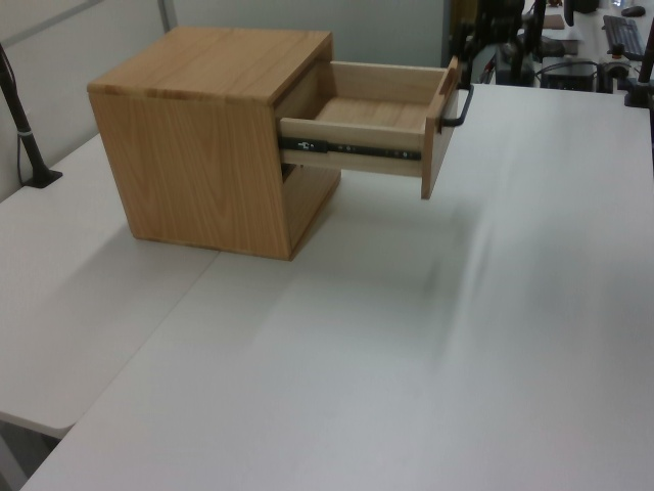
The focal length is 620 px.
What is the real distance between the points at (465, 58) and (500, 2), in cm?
10.0
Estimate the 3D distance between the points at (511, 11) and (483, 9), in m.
0.04
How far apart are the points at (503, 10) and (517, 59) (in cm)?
11.0
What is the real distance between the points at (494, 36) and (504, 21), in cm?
2.9
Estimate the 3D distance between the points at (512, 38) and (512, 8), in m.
0.06
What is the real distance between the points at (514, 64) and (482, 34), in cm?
9.6
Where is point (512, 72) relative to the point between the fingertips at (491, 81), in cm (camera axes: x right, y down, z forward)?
3.9, -1.8, 0.8
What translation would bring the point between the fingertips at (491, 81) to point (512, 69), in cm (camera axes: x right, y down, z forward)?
3.8, -2.3, 0.6
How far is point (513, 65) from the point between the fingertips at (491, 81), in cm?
4.7
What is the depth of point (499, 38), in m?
1.01
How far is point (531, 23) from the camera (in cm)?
101.8
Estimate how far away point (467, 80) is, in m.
1.04
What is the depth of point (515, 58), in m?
1.06
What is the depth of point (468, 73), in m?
1.03
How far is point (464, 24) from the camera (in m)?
0.99
